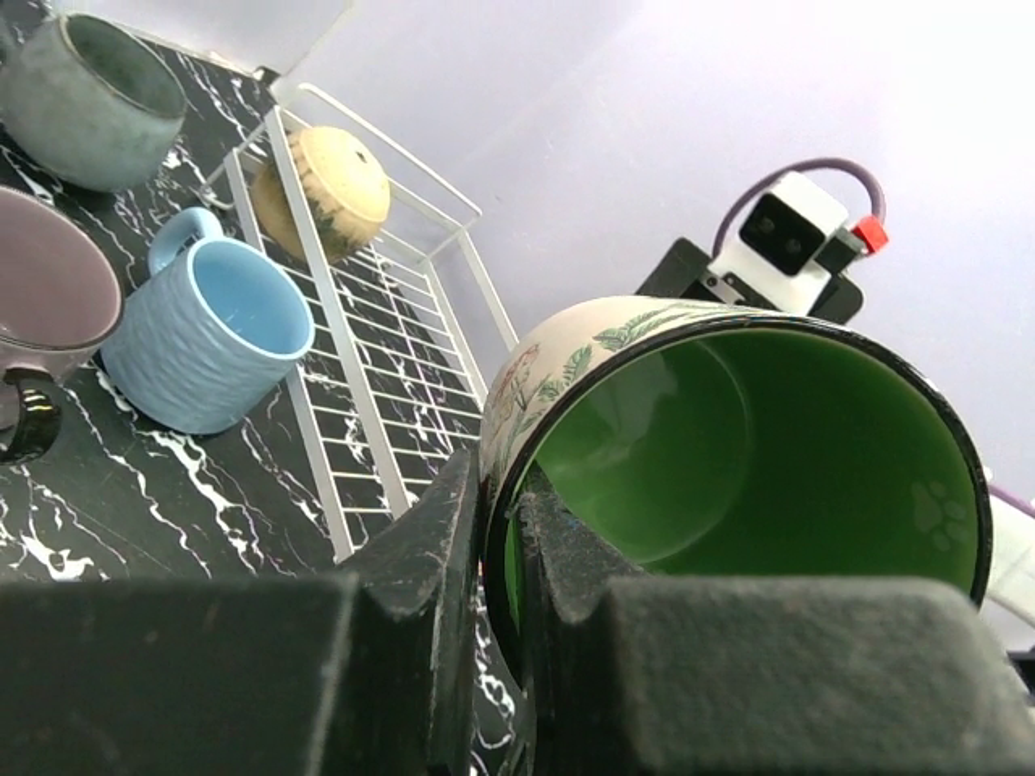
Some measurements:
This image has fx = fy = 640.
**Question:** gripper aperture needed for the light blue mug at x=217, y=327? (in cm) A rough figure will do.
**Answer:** 9

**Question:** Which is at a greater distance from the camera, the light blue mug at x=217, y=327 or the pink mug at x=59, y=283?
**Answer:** light blue mug

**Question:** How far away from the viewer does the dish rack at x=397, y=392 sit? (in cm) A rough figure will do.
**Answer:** 63

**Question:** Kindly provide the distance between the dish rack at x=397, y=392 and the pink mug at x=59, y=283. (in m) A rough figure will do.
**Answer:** 0.35

